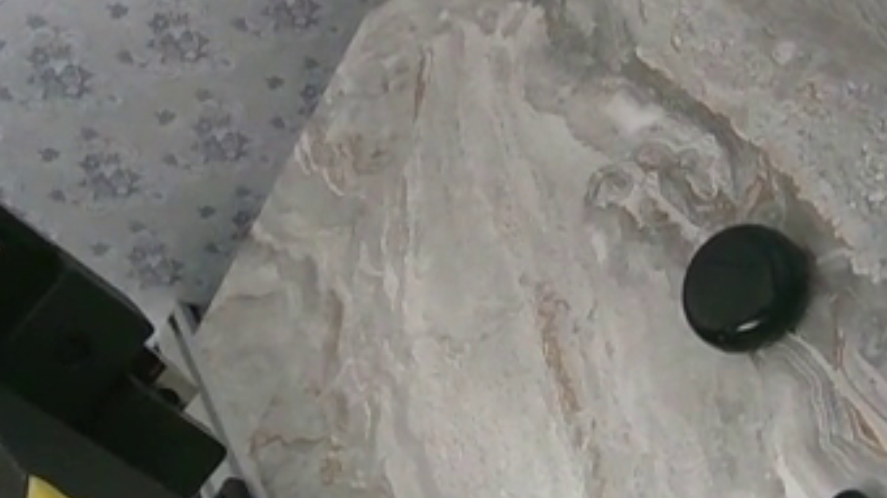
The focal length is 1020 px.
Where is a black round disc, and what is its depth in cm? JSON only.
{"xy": [750, 272], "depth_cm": 37.3}
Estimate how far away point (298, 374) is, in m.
0.644
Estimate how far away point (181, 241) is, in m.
0.808
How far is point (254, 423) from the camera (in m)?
0.671
